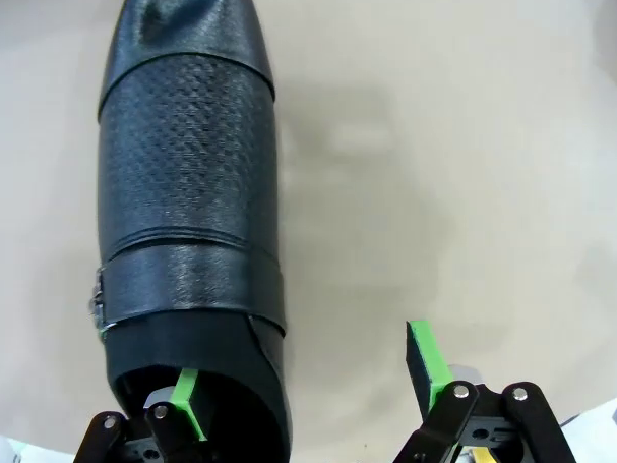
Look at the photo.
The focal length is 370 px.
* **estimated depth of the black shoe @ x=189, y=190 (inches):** 4.7
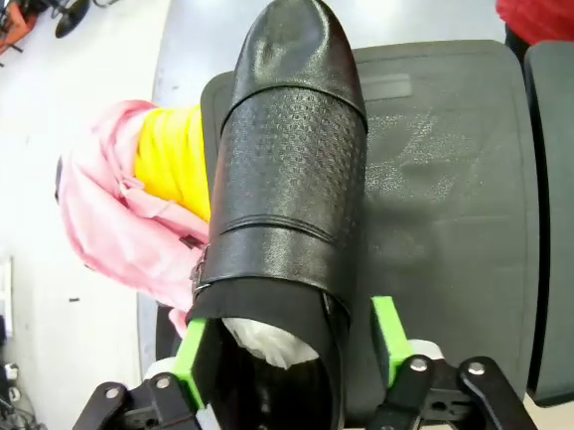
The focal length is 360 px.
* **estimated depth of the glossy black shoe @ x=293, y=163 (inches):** 6.1
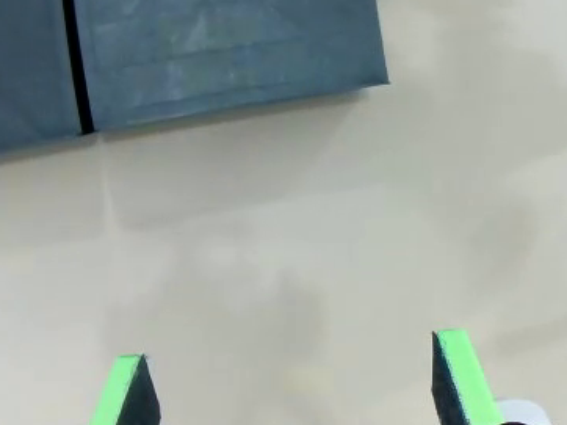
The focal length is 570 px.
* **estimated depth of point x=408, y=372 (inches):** 17.6
